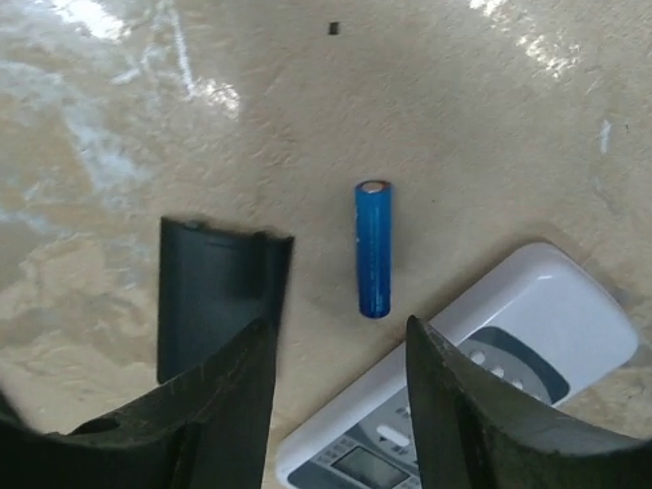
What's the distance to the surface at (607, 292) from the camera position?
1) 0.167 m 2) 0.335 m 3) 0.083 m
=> 1
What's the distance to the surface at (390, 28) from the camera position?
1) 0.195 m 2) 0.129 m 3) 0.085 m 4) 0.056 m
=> 2
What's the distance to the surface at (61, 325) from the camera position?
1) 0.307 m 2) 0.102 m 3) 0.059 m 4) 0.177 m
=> 4
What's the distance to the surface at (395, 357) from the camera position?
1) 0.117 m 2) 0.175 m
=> 2
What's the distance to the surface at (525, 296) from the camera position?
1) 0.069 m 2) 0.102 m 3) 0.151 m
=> 3
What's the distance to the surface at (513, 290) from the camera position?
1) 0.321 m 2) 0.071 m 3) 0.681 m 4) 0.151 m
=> 4
